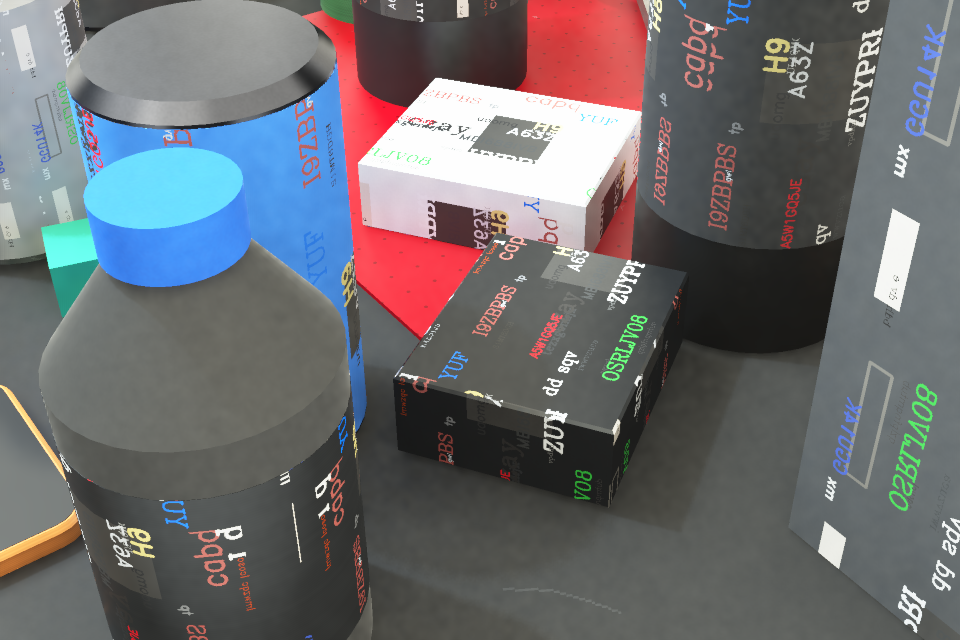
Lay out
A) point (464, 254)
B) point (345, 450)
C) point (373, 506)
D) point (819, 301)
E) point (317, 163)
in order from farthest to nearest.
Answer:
point (464, 254) > point (819, 301) > point (373, 506) > point (317, 163) > point (345, 450)

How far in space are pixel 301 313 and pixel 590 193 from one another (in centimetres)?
19.2

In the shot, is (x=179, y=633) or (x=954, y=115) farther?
(x=179, y=633)

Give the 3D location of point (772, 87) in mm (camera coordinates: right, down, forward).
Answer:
(81, -64, 349)

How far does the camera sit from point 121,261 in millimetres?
237

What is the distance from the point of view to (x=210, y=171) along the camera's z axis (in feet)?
0.809

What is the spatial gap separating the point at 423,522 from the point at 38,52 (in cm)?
20.1

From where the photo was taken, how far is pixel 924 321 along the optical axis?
10.90 inches

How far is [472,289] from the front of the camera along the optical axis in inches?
15.16

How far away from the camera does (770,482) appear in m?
0.360

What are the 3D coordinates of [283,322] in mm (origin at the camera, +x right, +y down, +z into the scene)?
(-39, 1, 252)

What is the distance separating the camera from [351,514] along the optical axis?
0.284m

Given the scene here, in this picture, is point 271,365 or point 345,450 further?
point 345,450

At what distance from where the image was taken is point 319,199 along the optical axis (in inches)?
12.49

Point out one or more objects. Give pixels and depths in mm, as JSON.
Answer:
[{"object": "box", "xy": [500, 167], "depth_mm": 445}]

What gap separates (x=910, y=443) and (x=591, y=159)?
0.187 m

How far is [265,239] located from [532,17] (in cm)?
33.7

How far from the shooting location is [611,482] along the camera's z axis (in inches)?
13.57
